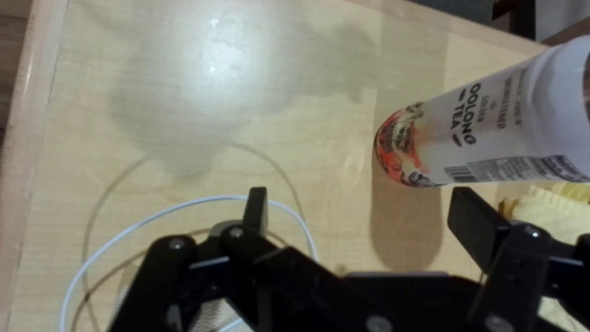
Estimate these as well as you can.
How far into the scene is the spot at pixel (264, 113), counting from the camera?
About 25.5 centimeters.
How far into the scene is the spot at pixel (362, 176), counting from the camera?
About 27.6 centimeters.
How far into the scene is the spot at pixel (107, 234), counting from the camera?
About 21.7 centimeters.
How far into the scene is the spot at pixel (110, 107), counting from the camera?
About 22.3 centimeters.
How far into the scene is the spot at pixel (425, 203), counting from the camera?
About 28.9 centimeters.
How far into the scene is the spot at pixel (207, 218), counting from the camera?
About 23.7 centimeters.
